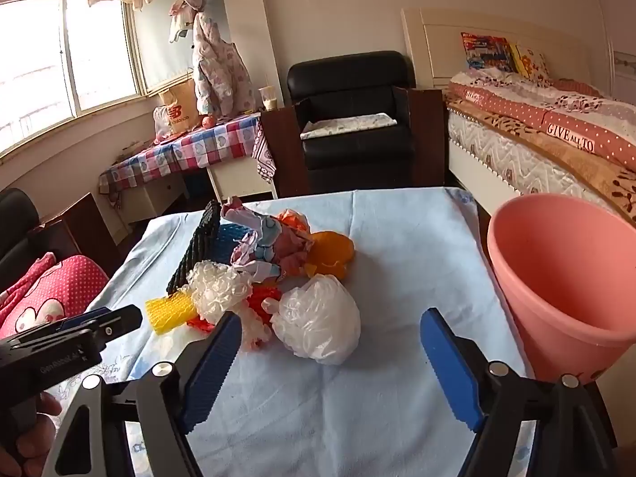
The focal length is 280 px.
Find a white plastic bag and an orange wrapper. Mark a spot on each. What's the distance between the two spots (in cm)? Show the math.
White plastic bag: pixel (316, 325), depth ~ 18.0 cm
Orange wrapper: pixel (331, 252), depth ~ 26.7 cm
Offset across the image ~ 4.6 cm
Depth offset = 26.7 - 18.0 = 8.7 cm
Distance = sqrt(offset across the image**2 + depth offset**2) = sqrt(4.6**2 + 8.7**2) = 9.8 cm
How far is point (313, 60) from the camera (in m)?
1.681
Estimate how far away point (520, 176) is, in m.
0.703
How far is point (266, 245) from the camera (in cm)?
20.7
